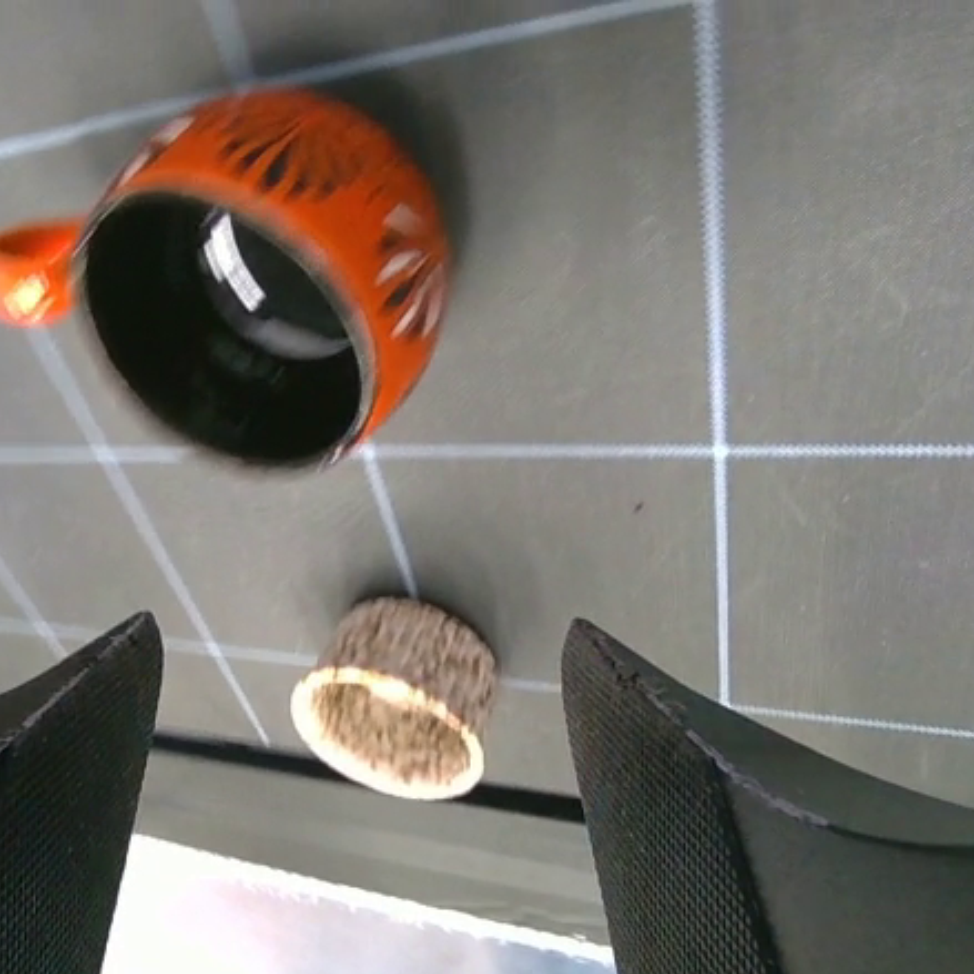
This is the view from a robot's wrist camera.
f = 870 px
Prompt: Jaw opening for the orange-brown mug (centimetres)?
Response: 7.4 centimeters

